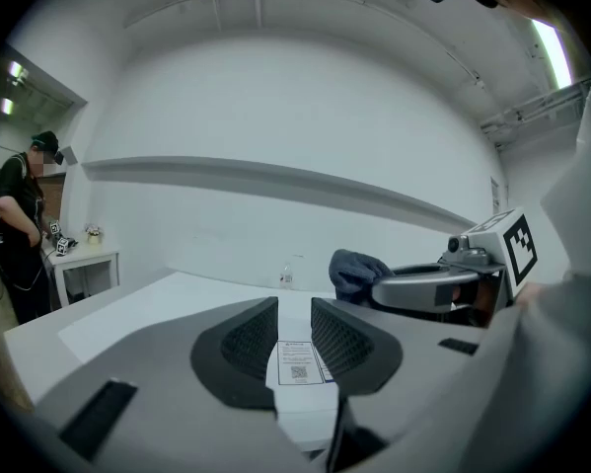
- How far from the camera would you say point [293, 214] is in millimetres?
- About 913 millimeters.
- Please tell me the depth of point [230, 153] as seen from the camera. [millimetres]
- About 714 millimeters.
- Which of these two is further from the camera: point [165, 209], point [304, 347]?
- Point [165, 209].
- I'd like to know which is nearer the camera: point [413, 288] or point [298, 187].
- Point [413, 288].
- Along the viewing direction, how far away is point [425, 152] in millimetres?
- About 833 millimeters.
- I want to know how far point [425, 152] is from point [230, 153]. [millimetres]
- About 1392 millimeters.
